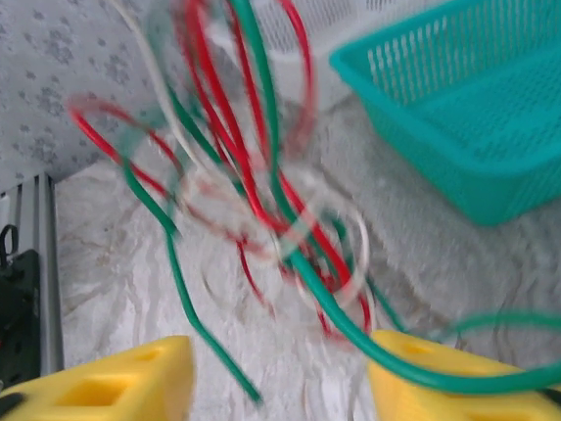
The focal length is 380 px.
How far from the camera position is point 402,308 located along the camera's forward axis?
0.306 m

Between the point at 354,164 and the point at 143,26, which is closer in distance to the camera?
the point at 354,164

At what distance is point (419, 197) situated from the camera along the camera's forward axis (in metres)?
0.380

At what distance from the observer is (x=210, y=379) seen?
1.014ft

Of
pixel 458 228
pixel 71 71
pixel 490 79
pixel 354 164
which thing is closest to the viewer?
pixel 458 228

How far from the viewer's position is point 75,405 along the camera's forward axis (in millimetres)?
63

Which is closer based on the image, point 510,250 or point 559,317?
point 559,317

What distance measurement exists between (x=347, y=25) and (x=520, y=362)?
63.1 cm

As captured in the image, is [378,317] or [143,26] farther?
[143,26]

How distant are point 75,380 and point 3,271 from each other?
1.623ft

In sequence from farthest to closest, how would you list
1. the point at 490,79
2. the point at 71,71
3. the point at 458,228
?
1. the point at 71,71
2. the point at 490,79
3. the point at 458,228

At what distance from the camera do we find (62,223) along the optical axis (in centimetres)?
52.2

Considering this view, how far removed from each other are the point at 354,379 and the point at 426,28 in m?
0.377

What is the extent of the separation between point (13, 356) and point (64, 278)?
0.097 m

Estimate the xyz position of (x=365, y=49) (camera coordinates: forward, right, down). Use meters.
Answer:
(0.421, 0.094, -0.178)

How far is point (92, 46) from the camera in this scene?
580 mm

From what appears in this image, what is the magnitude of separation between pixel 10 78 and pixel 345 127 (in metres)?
0.493

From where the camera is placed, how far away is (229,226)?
42.6cm

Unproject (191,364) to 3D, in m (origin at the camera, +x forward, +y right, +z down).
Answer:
(0.094, -0.022, 0.038)

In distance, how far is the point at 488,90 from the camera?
0.460 m

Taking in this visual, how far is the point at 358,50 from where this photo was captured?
0.418 metres

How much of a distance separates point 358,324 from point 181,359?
24.4 centimetres

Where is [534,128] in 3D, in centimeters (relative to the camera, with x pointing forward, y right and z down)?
(39.6, 26.4, -8.5)
